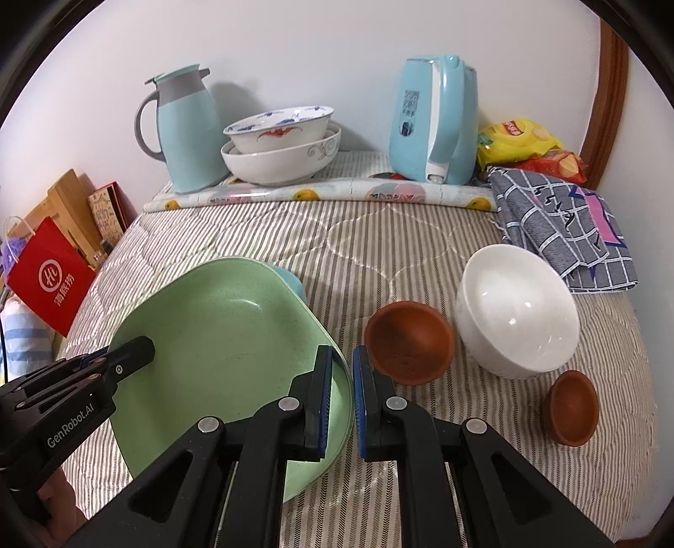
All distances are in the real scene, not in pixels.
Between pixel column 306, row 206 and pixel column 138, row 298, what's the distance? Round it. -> 26 cm
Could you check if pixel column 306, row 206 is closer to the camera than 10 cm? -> Nope
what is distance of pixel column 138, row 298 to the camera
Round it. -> 26 cm
